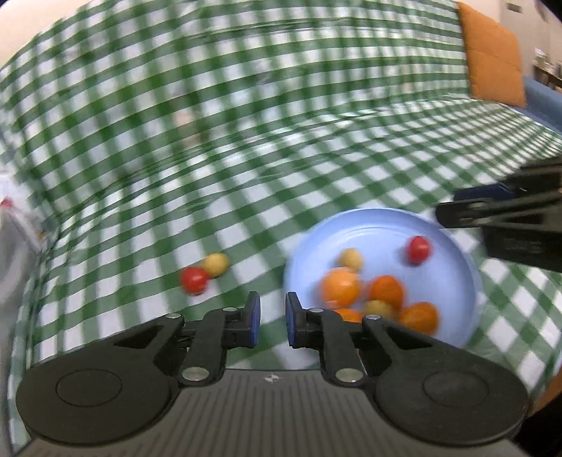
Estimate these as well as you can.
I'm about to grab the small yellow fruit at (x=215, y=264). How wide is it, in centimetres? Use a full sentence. Measured across, the small yellow fruit at (x=215, y=264) comes to 3.1 cm.
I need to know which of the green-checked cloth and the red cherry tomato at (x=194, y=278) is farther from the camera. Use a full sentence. Looking at the green-checked cloth and the red cherry tomato at (x=194, y=278), the one further back is the green-checked cloth.
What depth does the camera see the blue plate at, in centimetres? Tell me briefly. The blue plate sits 24.0 cm from the camera.
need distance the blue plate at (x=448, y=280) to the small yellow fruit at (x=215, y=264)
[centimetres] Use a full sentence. The actual distance between the blue plate at (x=448, y=280) and the small yellow fruit at (x=215, y=264) is close to 26.8 cm.
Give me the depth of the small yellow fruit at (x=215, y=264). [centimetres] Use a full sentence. The distance from the camera to the small yellow fruit at (x=215, y=264) comes out to 29.7 cm.
